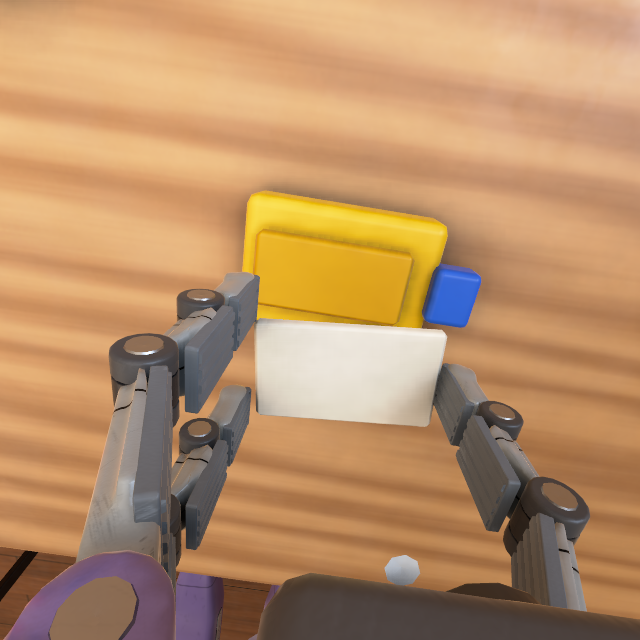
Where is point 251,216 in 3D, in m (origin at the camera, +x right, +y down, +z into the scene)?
(-0.043, -0.065, 0.235)

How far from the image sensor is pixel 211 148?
0.250 m

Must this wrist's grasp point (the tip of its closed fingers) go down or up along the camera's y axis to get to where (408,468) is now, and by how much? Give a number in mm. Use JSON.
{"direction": "down", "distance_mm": 110}

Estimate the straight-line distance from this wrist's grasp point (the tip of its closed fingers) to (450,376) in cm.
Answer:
4.3

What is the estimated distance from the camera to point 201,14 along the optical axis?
0.222 m

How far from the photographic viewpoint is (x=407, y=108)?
23.5 centimetres

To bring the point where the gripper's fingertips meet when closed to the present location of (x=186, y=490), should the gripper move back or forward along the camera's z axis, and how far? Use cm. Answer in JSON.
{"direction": "back", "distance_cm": 3.2}

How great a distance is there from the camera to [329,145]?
0.245m

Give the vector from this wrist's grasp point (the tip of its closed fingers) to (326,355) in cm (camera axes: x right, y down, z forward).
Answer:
(-0.8, -1.3, 0.7)

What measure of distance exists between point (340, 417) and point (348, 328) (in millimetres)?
44

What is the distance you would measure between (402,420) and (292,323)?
0.067m

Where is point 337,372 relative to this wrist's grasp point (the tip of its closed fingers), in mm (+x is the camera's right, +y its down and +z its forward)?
(-3, -5, 10)

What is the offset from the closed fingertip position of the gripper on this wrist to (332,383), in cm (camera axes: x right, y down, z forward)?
(-0.5, 0.0, 1.2)

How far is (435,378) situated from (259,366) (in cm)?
7.5

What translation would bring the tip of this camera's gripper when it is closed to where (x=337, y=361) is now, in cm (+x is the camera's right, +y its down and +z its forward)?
(-0.3, -1.0, 0.7)

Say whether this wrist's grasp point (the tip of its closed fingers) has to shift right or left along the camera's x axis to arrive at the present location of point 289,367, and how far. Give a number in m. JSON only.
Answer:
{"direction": "left", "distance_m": 0.024}

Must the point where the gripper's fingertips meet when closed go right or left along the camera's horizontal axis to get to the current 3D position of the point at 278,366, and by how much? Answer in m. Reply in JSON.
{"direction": "left", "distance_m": 0.028}

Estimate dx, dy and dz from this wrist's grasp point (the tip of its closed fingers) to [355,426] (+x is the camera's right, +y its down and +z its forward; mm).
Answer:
(21, 66, 180)

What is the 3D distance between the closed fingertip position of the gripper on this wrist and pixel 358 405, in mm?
20

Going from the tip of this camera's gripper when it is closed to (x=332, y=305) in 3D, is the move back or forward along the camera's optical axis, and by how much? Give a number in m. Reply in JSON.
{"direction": "forward", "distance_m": 0.092}
